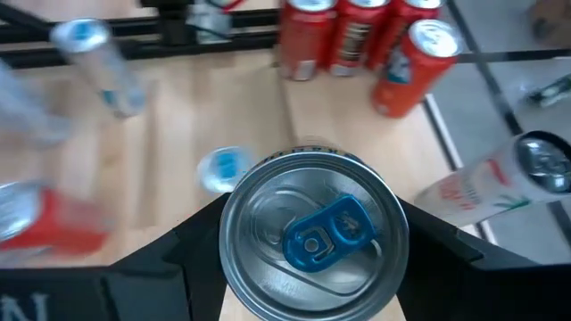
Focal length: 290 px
<question>how far away is the surface at (567, 46) from the surface at (401, 134)
Give it in m.</question>
<answer>2.136</answer>
<question>From this vantage point, how far off is the surface at (149, 107), in m?</question>
<answer>0.440</answer>
<question>I'm trying to tell which is farther from the camera, the surface at (123, 112) or the surface at (567, 46).</question>
<answer>surface at (567, 46)</answer>
<question>What's the camera's distance to the surface at (235, 20), in m?</question>
<answer>0.495</answer>
<question>Tell me how far it is between the surface at (123, 112) and the surface at (149, 107). Give it in m.</question>
<answer>0.037</answer>
<question>Depth reading at the surface at (401, 134), in m?</question>
<answer>0.400</answer>
<question>What's the camera depth reading for the surface at (512, 121), in m?</question>
<answer>1.514</answer>
<question>Estimate the camera's range to the surface at (368, 94). Give it in m.</question>
<answer>0.422</answer>
